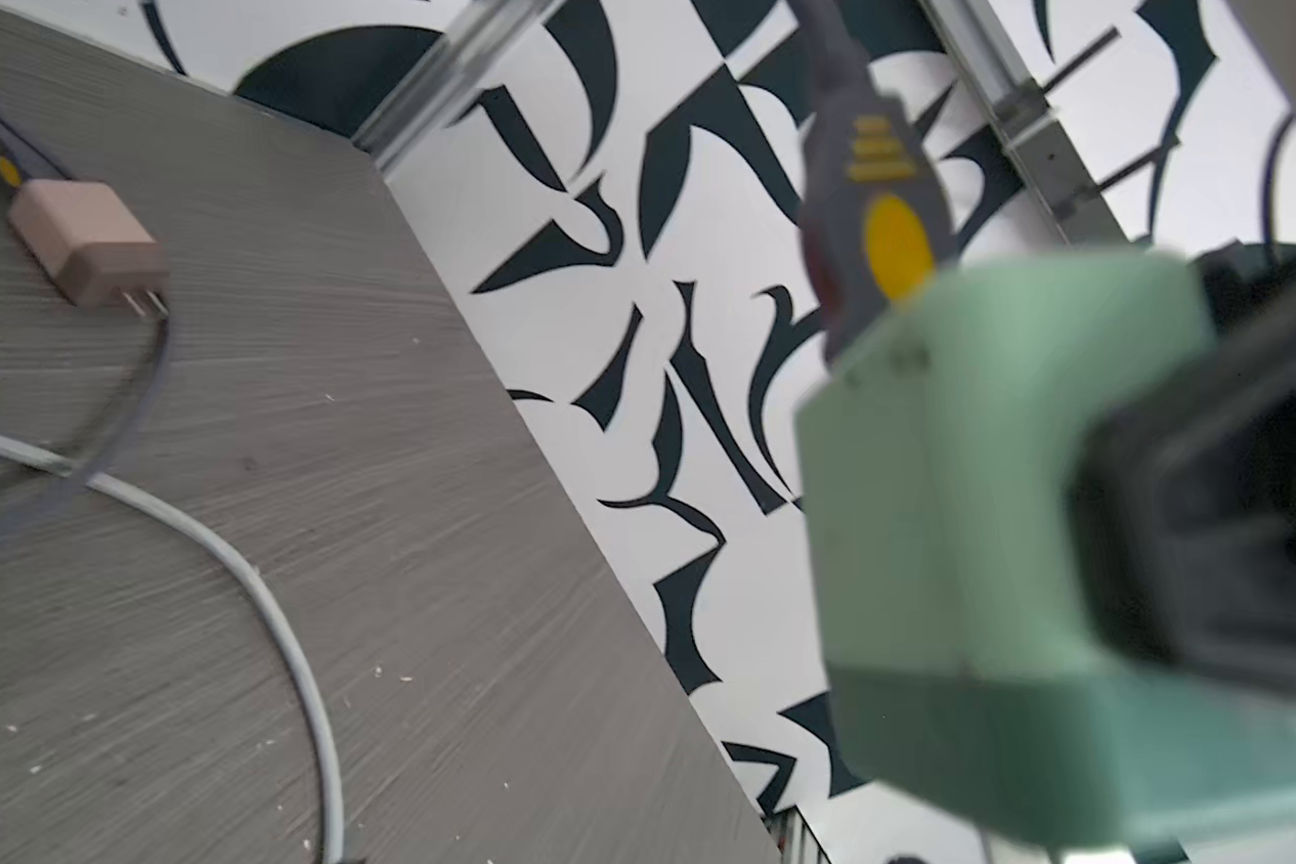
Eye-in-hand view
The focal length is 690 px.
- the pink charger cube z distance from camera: 0.295 meters
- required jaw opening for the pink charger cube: 0.046 meters
